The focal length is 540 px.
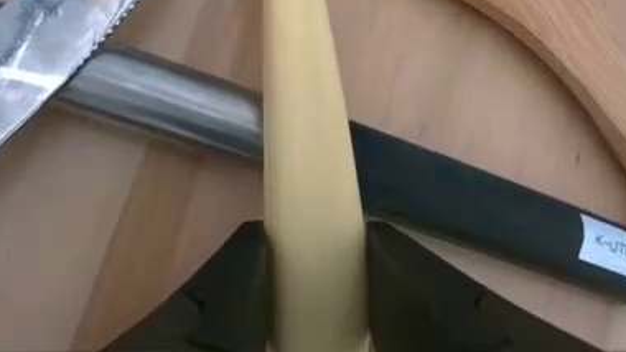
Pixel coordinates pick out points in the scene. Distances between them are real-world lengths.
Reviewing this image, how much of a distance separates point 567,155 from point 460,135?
3.5 centimetres

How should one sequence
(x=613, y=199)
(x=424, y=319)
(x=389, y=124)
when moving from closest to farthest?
(x=424, y=319) → (x=389, y=124) → (x=613, y=199)

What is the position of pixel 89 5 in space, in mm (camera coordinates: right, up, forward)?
(-45, 34, 102)

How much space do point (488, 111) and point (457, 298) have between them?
9.0cm

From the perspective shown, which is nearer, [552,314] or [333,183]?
[333,183]

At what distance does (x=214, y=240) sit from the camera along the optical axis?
0.126 meters

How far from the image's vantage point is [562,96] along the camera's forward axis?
16.0 centimetres

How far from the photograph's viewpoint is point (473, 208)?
0.128m

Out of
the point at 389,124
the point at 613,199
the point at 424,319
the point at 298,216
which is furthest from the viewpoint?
the point at 613,199

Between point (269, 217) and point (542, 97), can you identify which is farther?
point (542, 97)

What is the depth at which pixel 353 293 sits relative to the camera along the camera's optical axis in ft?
0.324

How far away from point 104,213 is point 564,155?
0.127 m

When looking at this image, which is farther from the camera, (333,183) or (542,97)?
(542,97)

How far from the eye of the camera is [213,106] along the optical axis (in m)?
0.112

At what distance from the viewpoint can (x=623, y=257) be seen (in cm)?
14.3

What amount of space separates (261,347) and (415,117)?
8.4 centimetres

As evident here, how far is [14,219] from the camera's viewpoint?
112 millimetres

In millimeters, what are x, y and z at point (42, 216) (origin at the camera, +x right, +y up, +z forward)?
(-60, -9, 114)

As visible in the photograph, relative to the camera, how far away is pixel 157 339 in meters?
0.060

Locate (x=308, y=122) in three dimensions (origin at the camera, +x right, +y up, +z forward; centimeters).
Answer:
(-0.1, 1.1, 10.6)

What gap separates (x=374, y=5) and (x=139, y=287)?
0.093 m

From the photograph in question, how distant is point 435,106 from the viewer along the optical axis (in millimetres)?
147

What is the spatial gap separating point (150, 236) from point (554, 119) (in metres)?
0.117
